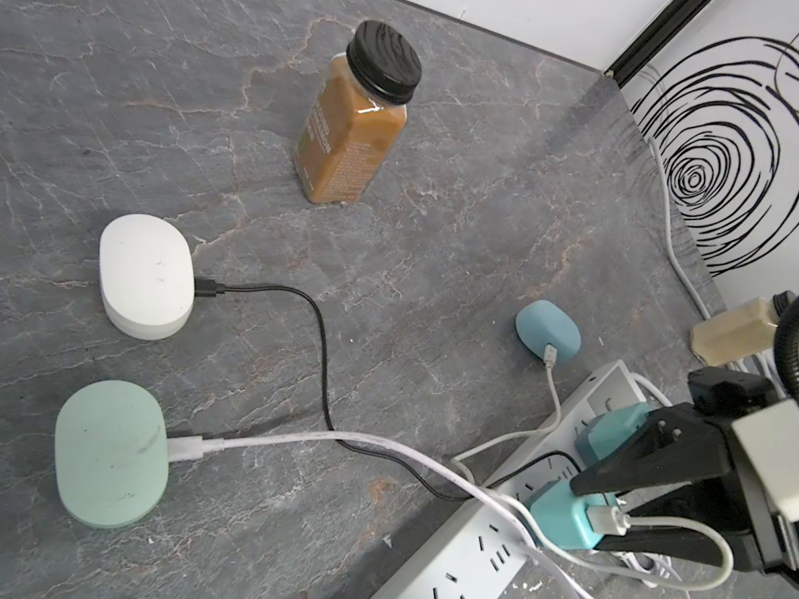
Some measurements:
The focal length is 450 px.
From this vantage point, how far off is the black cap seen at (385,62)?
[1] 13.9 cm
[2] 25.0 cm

2

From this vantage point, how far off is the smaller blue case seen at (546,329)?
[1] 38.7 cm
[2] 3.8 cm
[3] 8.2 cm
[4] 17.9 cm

1

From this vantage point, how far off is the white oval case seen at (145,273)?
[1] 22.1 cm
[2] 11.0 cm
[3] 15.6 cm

1

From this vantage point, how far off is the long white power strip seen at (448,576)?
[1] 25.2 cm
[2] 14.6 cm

1

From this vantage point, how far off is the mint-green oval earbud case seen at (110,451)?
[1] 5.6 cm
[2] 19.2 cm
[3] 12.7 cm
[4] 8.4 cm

2

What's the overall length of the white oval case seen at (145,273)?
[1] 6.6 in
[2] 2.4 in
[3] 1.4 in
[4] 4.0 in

2

